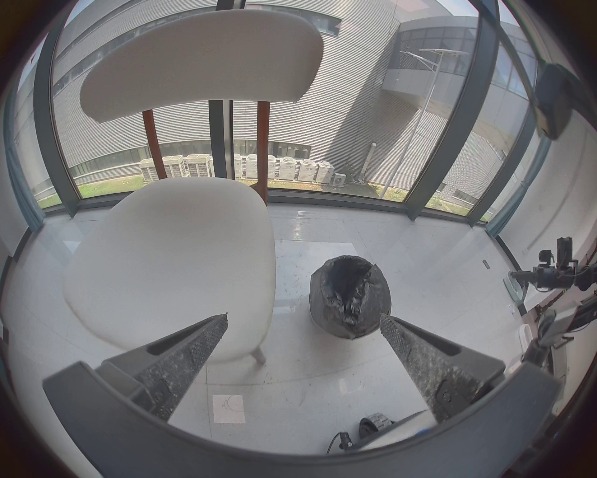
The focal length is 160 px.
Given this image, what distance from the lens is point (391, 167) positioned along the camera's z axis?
41.36 inches

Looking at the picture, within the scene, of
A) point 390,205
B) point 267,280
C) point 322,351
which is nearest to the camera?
point 267,280

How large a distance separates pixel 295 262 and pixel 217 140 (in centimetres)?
68.5

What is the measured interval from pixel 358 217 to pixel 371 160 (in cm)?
40.9

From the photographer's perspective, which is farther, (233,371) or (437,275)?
(437,275)

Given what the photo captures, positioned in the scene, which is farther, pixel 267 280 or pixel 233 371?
pixel 233 371

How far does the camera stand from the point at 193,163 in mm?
781

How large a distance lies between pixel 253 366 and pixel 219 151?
90.8cm

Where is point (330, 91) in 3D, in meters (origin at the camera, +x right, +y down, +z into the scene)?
(0.173, -0.791, 0.667)

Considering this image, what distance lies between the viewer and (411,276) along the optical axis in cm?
82.4

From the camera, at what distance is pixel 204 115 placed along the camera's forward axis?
615 millimetres

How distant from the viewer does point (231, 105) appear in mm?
624

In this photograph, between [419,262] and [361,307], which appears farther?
[419,262]

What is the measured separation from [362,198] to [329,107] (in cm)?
68.6

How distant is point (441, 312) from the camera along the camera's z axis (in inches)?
27.12

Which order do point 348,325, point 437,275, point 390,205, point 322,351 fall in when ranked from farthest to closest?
point 390,205 > point 437,275 > point 322,351 > point 348,325

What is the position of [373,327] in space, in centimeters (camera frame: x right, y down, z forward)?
(20.1, 23.4, 37.5)

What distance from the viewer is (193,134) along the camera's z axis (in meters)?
0.670

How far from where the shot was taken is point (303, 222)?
94.8 centimetres

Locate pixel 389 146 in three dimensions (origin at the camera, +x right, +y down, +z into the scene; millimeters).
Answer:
(629, -642, 927)

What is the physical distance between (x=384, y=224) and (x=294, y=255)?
731mm

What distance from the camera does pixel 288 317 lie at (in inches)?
22.86

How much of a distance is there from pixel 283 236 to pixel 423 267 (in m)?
0.912
